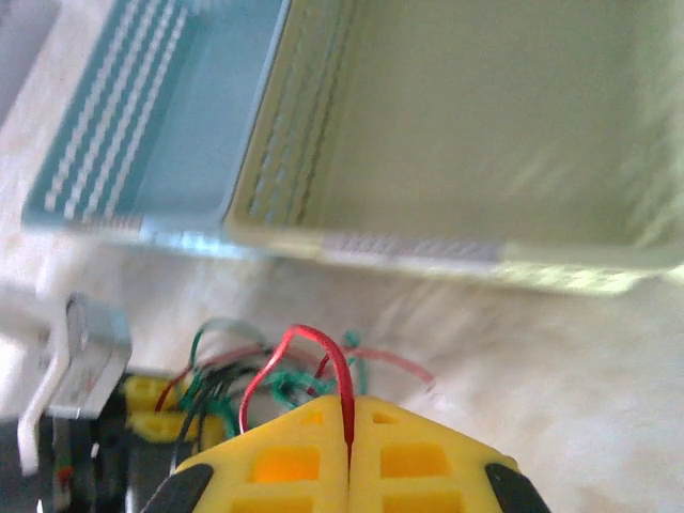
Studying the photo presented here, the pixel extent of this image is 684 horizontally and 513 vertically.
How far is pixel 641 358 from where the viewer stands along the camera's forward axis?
202mm

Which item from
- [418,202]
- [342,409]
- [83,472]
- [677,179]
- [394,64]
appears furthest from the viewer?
[394,64]

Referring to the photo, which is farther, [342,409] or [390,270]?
[390,270]

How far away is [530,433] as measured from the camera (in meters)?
0.21

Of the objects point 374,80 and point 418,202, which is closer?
point 418,202

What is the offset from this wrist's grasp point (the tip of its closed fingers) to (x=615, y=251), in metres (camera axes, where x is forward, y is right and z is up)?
(0.053, 0.095, 0.039)

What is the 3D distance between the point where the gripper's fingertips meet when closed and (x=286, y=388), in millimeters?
180

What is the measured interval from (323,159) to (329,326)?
0.394 ft

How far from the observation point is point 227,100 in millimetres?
392

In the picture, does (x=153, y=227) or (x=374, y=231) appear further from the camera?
(x=374, y=231)

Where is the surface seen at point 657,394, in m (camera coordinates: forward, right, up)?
(0.195, 0.148, -0.063)

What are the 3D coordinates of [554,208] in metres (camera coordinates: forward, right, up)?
(0.238, 0.121, 0.030)

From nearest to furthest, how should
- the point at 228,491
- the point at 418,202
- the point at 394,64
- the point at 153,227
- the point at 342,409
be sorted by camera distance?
the point at 228,491
the point at 342,409
the point at 153,227
the point at 418,202
the point at 394,64

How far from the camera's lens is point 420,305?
25.6cm

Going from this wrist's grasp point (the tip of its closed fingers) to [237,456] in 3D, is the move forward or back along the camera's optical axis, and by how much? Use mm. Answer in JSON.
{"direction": "back", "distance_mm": 27}

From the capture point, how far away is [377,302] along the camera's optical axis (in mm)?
268

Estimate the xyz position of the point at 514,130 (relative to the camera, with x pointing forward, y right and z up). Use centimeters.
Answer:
(26.4, 10.9, 8.2)

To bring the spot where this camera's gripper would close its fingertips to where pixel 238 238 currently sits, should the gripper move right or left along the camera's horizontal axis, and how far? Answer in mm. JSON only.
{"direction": "left", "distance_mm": 55}

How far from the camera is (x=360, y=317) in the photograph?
0.27m

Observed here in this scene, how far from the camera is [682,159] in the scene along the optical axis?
151 mm

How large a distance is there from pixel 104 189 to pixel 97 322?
221 mm

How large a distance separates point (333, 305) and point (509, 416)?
123mm

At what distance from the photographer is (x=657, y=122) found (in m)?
0.19

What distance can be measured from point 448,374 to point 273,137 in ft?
0.57

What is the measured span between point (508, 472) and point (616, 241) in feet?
0.66

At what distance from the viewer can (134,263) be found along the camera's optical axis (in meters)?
0.38

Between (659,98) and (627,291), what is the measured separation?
93 mm
